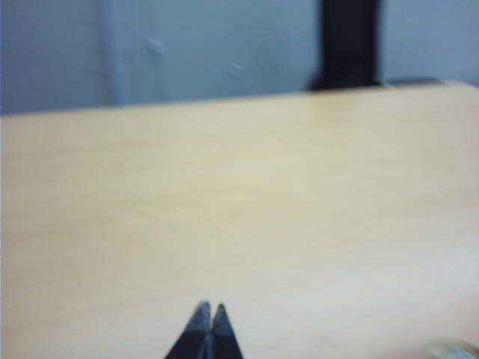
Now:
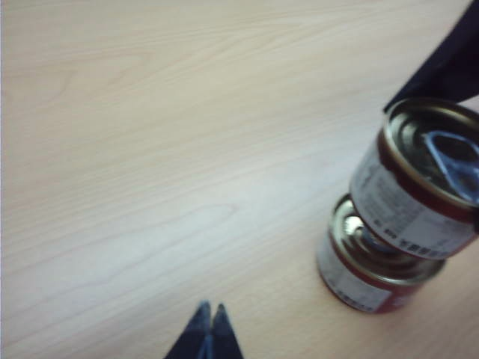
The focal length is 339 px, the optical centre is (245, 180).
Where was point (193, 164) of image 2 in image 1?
[298, 298]
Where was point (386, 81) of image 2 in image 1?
[473, 238]
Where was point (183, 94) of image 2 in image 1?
[288, 232]
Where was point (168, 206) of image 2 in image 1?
[278, 337]
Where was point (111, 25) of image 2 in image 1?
[230, 166]
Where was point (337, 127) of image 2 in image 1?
[429, 280]
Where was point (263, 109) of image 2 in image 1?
[358, 253]
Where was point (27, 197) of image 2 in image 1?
[168, 310]
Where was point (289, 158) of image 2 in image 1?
[385, 306]
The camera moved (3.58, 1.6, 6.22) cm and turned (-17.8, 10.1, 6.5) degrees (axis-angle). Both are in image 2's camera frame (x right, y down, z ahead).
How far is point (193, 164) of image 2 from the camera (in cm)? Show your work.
In image 1: (298, 298)
Lens distortion: small
Corrected for the turn = (298, 298) rotated by (17.8, -10.1, -6.5) degrees = (243, 184)
Parallax in x = 243 - 193 = 50 px
Pixels from centre = 243 - 245 = -2 px
Depth = (focal length * move right - pixels from centre * move ahead) / parallax = (339 * 3.58 - (-2) * 6.22) / 50 = (1213.62 - (-12.44)) / 50 = 1226.06 / 50 = 24.5 cm
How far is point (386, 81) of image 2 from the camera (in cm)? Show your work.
In image 1: (473, 238)
Lens distortion: small
Corrected for the turn = (473, 238) rotated by (17.8, -10.1, -6.5) degrees = (394, 110)
Parallax in y = 110 - 81 = 29 px
Pixels from centre = 110 - 180 = -70 px
Depth = (focal length * move down - pixels from centre * move ahead) / parallax = (339 * 1.6 - (-70) * 6.22) / 29 = (542.4 - (-435.4)) / 29 = 977.8 / 29 = 33.7 cm
